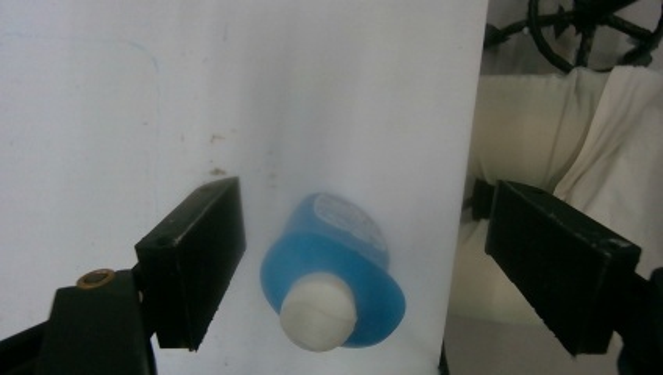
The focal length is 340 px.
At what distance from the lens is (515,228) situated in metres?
0.092

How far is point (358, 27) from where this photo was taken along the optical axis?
30.9 centimetres

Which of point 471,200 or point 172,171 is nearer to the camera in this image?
point 172,171

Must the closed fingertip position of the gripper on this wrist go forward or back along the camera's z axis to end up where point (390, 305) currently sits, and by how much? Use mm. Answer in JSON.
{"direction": "forward", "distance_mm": 68}

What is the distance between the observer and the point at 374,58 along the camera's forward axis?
31.2cm

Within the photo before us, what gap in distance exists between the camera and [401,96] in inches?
12.40

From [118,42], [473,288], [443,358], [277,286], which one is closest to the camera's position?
[277,286]

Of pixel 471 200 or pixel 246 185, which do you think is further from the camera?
pixel 471 200

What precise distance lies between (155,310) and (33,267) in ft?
1.307

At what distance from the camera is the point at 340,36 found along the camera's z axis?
1.020 ft

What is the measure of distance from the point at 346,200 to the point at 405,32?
0.165 m

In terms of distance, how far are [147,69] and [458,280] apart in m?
0.438

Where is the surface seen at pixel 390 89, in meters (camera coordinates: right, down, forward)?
(0.054, -0.091, 0.315)

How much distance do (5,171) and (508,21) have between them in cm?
106.6

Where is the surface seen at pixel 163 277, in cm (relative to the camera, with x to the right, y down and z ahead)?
(-3.5, 1.9, 7.0)

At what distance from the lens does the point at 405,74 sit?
1.025ft

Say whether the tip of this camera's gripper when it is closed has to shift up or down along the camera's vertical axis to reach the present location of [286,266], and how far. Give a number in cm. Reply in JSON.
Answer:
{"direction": "down", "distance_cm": 3.2}

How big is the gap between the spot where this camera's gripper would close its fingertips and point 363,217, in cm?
21.4

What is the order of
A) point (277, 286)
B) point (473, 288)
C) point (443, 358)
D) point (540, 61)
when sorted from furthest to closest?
1. point (540, 61)
2. point (473, 288)
3. point (443, 358)
4. point (277, 286)

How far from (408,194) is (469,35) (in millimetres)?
155

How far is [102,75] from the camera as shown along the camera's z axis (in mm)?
325

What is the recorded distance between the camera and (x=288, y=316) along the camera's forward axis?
0.141m

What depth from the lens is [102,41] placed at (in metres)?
0.321

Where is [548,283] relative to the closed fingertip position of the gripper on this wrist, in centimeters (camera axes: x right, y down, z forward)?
(4.2, 1.5, -3.4)

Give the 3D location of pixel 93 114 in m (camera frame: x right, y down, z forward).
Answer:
(-0.235, -0.072, 0.331)

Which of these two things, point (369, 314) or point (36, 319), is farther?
point (36, 319)

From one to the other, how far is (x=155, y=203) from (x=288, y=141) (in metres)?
0.149
